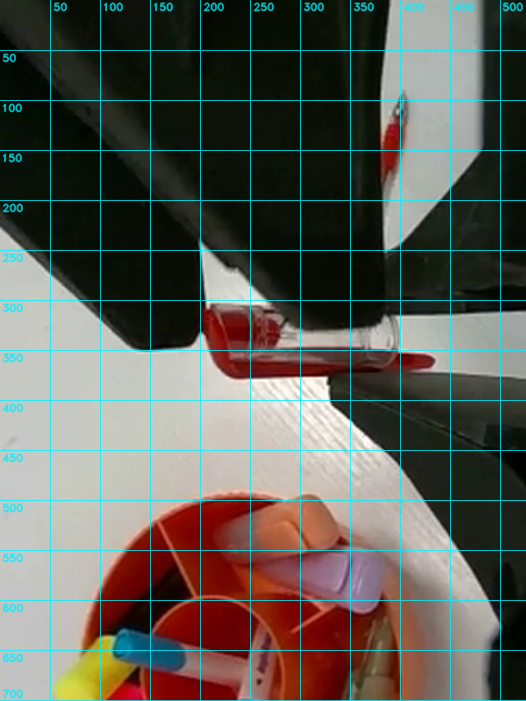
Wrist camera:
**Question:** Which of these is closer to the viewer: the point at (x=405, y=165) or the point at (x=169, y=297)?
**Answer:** the point at (x=169, y=297)

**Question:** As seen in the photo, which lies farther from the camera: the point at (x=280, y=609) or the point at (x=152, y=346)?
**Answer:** the point at (x=280, y=609)

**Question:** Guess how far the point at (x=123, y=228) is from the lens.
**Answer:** 13.9 centimeters

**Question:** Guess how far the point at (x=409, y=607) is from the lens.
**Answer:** 40.6 centimeters

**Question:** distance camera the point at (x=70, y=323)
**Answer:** 54.4 centimeters

